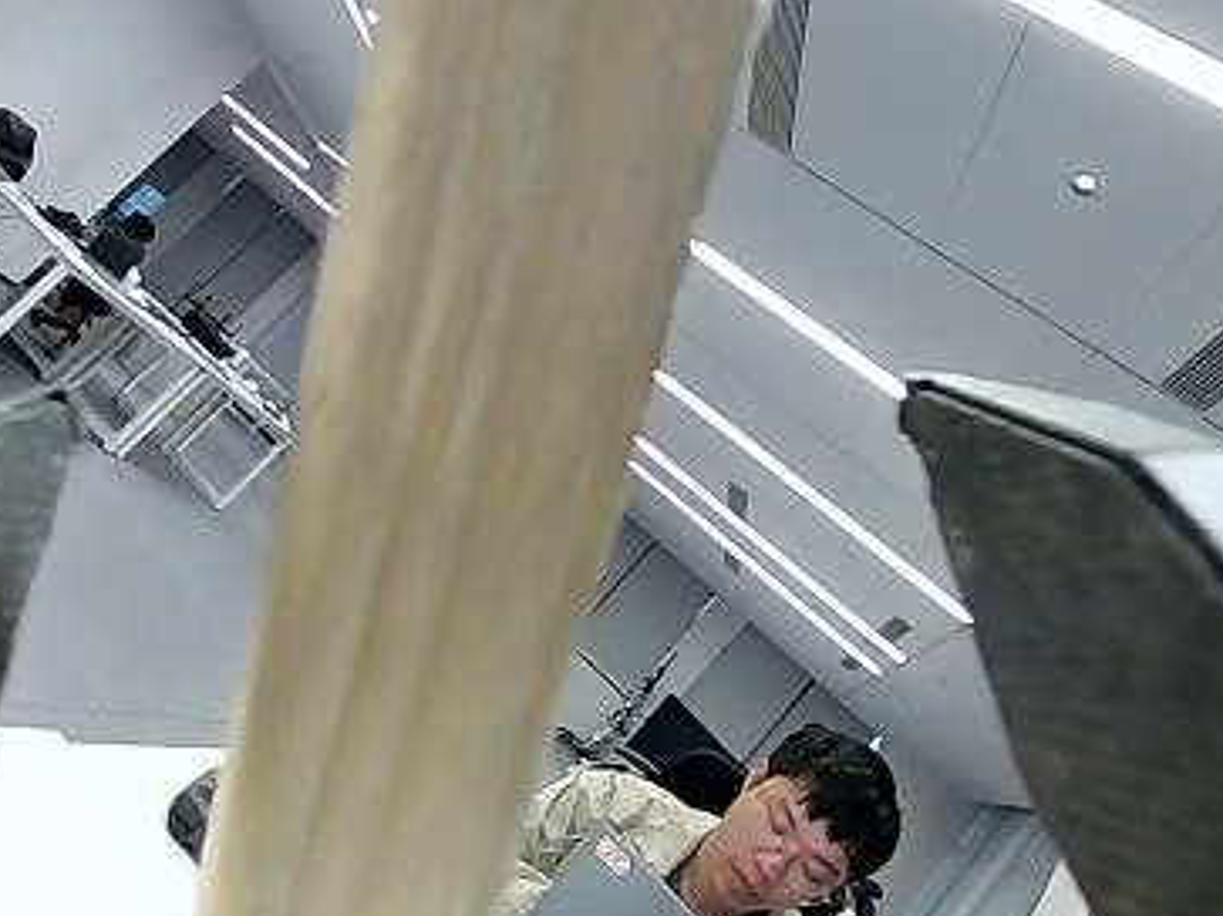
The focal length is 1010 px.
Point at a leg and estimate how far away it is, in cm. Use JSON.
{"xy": [507, 314], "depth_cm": 6.8}
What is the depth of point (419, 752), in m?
0.072
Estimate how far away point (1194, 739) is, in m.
0.063
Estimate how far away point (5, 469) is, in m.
0.083
